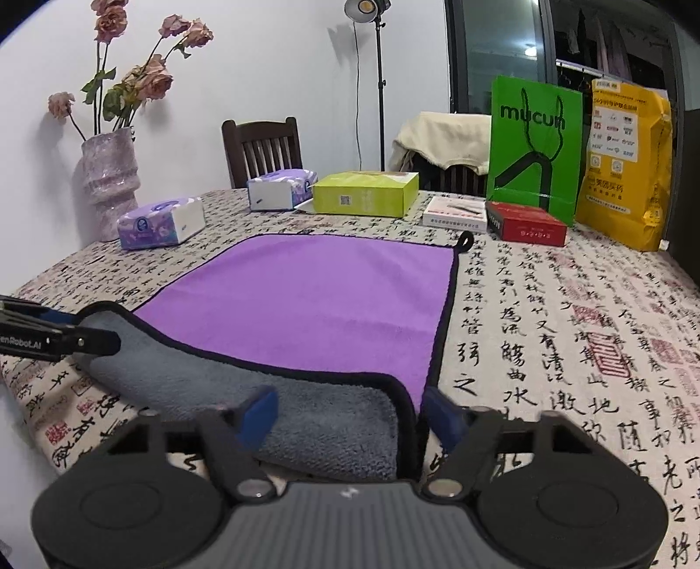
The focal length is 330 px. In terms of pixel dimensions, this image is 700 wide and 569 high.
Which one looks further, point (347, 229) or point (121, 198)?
point (121, 198)

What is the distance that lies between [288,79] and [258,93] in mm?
227

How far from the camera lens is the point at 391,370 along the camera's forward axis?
0.198 meters

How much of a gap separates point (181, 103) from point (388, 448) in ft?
3.367

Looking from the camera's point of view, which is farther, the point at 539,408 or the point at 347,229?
the point at 347,229

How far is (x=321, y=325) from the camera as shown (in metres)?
0.242

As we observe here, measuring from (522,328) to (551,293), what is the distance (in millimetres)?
86

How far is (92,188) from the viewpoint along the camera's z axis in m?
0.473

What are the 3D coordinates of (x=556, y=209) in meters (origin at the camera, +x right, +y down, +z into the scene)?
(0.381, -0.197, 0.495)

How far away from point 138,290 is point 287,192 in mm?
328

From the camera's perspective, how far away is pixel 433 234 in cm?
43.4

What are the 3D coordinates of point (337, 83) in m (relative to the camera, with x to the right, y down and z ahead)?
(-0.080, -1.289, 1.475)

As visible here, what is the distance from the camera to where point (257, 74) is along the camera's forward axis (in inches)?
37.19

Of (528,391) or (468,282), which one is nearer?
(528,391)

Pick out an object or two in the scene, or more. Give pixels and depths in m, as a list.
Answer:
- vase [110, 184]: 0.490 m

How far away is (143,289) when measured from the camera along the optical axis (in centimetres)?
32.5

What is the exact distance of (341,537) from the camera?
4.3 cm

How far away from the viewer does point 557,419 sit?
0.251 feet
